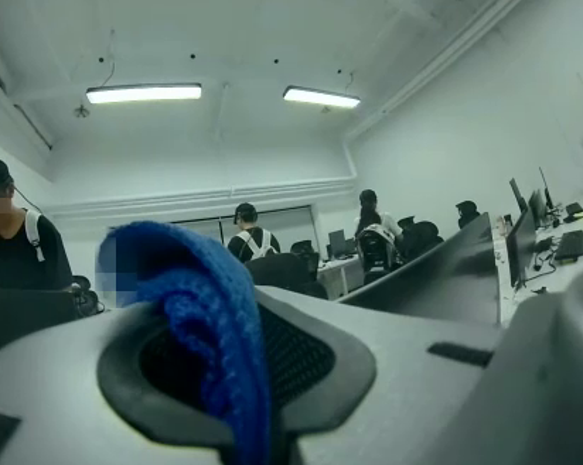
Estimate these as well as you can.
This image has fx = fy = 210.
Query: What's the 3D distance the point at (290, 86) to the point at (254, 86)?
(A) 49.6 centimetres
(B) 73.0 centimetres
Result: B
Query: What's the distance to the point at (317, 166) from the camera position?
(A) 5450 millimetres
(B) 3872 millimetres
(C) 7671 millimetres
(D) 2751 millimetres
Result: B
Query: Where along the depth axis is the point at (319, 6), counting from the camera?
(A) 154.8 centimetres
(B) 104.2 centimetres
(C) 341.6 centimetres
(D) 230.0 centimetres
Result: A
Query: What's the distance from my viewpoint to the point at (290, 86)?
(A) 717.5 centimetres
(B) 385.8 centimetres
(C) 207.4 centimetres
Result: C
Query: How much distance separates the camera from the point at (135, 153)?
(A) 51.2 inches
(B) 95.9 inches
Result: B
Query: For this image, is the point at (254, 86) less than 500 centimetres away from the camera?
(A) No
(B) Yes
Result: B
